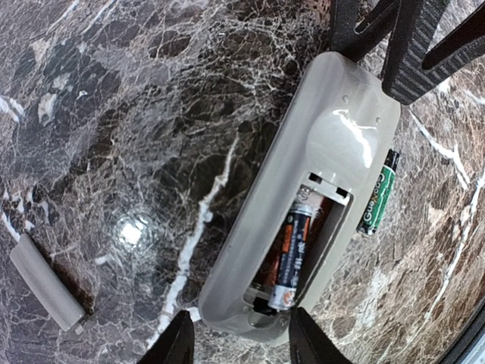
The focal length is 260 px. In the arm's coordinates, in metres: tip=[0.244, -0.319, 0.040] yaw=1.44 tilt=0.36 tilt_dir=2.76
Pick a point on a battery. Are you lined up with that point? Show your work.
Battery: pixel (369, 223)
Where the gripper would land: (241, 315)
Error right in the picture ≈ 0.062 m
Error up in the picture ≈ 0.032 m
Picture right, in the arm's axes = (cos(yaw), sin(yaw)) = (cos(1.44), sin(1.44)) = (0.130, 0.991)
Picture up, in the arm's axes = (-sin(yaw), cos(yaw)) = (-0.991, 0.130)
Move = error right · picture right + error up · picture up = 0.062 · (0.130, 0.991) + 0.032 · (-0.991, 0.130) = (-0.024, 0.066) m
Target = tip + move = (0.244, -0.319) + (-0.024, 0.066) = (0.220, -0.253) m
Distance to move = √((-0.024)² + 0.066²) = 0.070 m
Lined up (within 0.02 m)? 0.070 ≥ 0.02, so no
